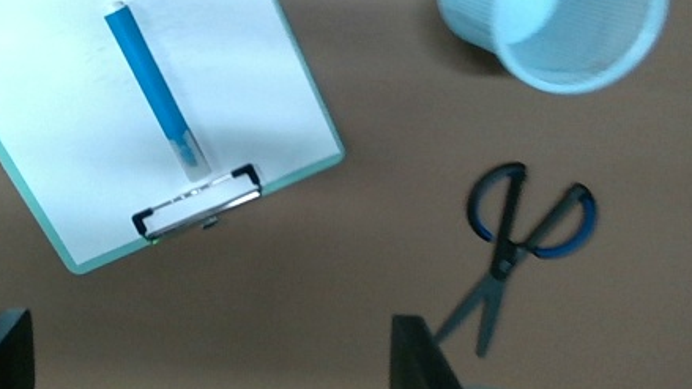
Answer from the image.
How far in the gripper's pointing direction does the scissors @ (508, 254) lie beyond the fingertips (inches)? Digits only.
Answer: 11
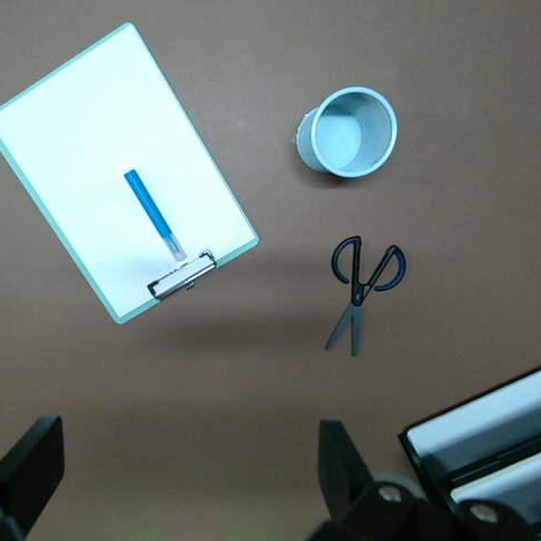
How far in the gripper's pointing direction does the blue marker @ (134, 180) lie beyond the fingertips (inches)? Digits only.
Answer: 15
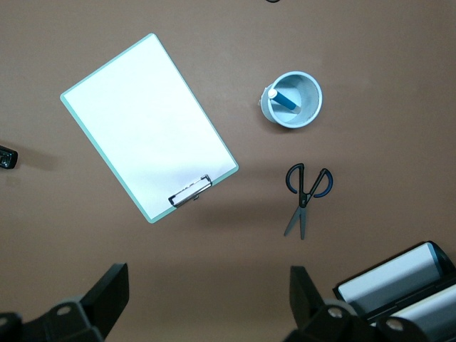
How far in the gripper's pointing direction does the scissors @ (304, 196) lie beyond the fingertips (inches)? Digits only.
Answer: 16
